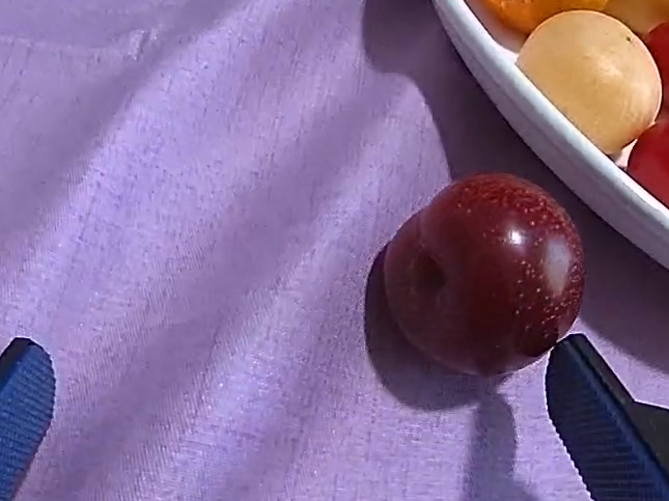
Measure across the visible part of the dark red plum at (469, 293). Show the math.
True span ≈ 4.0 cm
Edges: (415, 348), (558, 204)
Apparent span = sqrt((558 - 415)^2 + (348 - 204)^2) = 203 px
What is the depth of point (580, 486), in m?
0.118
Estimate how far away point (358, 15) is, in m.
0.196
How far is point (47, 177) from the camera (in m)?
0.143
